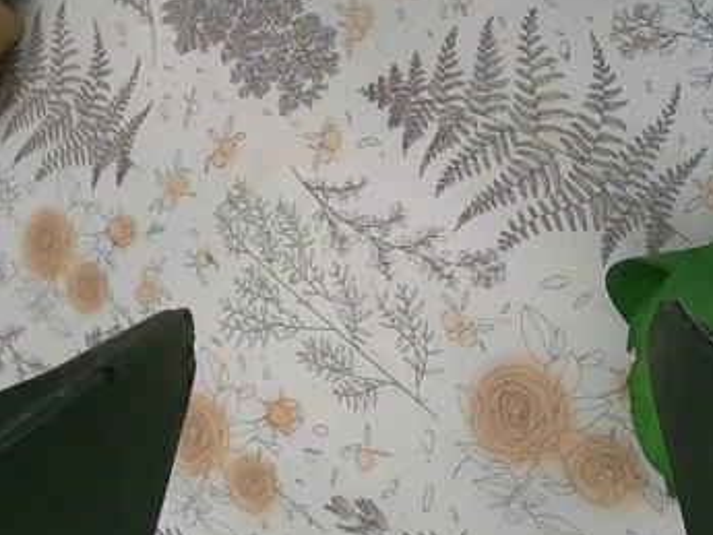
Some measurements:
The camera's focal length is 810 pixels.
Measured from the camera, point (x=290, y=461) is 0.40 metres away.
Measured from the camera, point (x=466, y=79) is 0.36 metres away.
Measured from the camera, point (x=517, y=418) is 0.34 metres away.
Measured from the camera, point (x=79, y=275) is 0.47 metres away.
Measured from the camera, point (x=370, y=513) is 0.38 metres away.
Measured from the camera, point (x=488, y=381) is 0.35 metres away.
